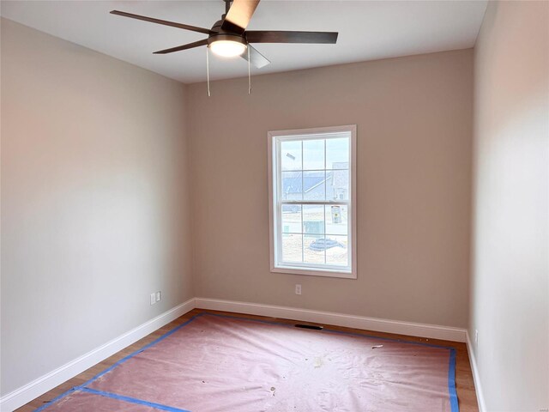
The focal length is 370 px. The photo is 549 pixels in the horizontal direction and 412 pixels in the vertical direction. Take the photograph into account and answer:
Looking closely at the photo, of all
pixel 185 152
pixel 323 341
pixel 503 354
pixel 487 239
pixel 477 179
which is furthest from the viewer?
pixel 185 152

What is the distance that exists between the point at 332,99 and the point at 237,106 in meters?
1.05

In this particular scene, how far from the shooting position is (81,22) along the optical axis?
100 inches

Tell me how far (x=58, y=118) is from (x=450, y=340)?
148 inches

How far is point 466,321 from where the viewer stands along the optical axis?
3320 millimetres

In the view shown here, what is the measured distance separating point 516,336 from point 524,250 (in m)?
0.39

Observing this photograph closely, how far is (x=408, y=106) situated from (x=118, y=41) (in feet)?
8.24

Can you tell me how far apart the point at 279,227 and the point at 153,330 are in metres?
1.66

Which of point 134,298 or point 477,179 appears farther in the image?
point 134,298

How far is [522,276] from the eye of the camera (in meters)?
1.42

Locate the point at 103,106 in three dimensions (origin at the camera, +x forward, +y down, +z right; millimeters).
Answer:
(3152, -851, -1457)

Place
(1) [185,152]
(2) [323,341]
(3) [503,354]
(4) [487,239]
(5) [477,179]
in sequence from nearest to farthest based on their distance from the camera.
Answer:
1. (3) [503,354]
2. (4) [487,239]
3. (5) [477,179]
4. (2) [323,341]
5. (1) [185,152]

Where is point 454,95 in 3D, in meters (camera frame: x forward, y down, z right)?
(3.21, -0.96, 1.56)

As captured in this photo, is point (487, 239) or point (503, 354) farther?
point (487, 239)

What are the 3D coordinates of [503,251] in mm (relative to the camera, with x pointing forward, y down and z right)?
(1792, 222, 1111)

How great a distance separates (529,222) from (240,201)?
10.0 feet

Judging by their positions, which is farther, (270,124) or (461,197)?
(270,124)

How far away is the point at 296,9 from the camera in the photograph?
239 centimetres

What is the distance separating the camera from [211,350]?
3285mm

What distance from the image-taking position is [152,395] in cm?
261

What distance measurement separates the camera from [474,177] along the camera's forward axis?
2959 mm

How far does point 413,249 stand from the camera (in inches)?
135

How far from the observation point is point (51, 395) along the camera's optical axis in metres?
2.63
